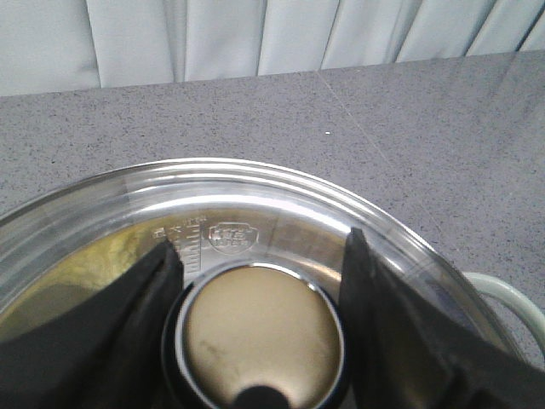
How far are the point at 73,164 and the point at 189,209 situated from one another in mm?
224

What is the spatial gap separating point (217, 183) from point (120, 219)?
5.0cm

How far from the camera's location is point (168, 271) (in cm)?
10.3

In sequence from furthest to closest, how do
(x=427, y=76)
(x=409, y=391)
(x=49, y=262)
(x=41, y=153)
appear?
(x=427, y=76) → (x=41, y=153) → (x=49, y=262) → (x=409, y=391)

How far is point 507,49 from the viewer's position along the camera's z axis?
0.70 meters

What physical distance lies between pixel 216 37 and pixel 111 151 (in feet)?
0.60

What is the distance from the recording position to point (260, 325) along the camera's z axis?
0.10m

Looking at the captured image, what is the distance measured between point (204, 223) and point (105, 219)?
49 millimetres

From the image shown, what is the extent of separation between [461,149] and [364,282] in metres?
0.44

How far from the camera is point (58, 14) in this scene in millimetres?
397

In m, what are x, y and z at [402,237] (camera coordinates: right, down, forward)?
(0.063, 0.025, 0.205)

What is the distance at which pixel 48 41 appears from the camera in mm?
412

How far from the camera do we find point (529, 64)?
2.248ft

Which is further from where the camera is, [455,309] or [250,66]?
[250,66]

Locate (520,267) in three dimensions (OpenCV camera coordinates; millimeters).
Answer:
(224, 75, 382)

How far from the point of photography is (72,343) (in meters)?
0.07

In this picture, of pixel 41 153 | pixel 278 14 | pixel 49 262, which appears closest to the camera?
pixel 49 262

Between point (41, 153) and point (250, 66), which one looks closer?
point (41, 153)

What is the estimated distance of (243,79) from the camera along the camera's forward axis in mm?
528

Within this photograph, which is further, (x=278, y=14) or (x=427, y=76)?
(x=427, y=76)

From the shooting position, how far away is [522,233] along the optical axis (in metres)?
0.41

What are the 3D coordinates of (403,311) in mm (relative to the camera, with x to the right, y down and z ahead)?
(27, 26, 86)

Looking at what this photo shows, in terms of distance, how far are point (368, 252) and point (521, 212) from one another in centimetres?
39.6
